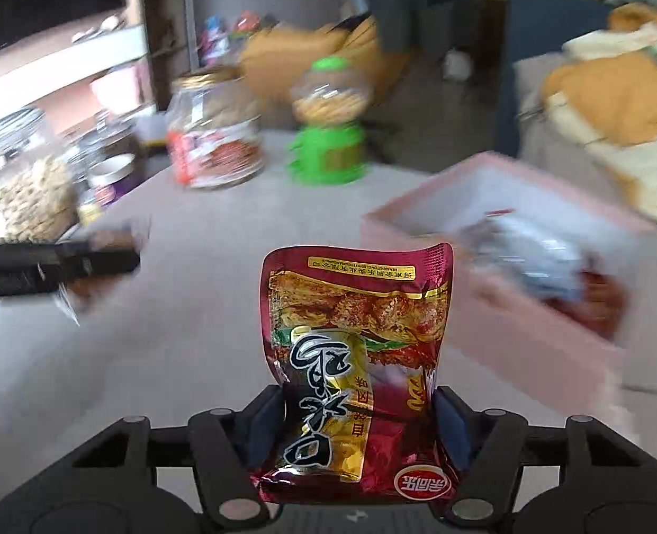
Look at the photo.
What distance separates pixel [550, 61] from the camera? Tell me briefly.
Along the camera's viewing axis, pixel [550, 61] is 108.8cm out.
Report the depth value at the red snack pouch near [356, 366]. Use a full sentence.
As far as I can tell, the red snack pouch near [356, 366] is 12.2cm from the camera.
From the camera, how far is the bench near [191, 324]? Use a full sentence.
The photo places the bench near [191, 324] at a depth of 29.2cm.
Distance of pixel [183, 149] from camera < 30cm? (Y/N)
N
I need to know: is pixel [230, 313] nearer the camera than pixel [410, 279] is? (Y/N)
N
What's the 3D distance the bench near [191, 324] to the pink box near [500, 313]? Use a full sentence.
In the real scene, the bench near [191, 324] and the pink box near [500, 313] are separated by 22.2cm, point to point.
